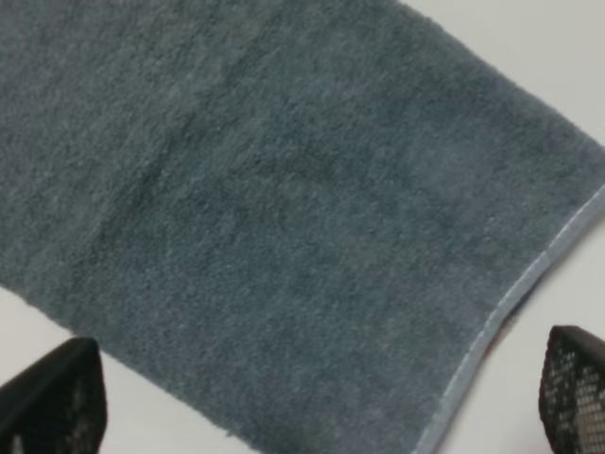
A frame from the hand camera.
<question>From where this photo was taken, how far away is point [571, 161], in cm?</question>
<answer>22.5 centimetres.</answer>
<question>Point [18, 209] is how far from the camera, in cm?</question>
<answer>21.8 centimetres.</answer>
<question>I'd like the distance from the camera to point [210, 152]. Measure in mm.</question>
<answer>220 millimetres.</answer>
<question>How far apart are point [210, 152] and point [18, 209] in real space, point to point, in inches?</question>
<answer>2.9 inches.</answer>
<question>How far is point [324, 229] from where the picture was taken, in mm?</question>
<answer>223 millimetres.</answer>
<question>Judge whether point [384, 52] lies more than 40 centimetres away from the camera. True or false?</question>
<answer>False.</answer>
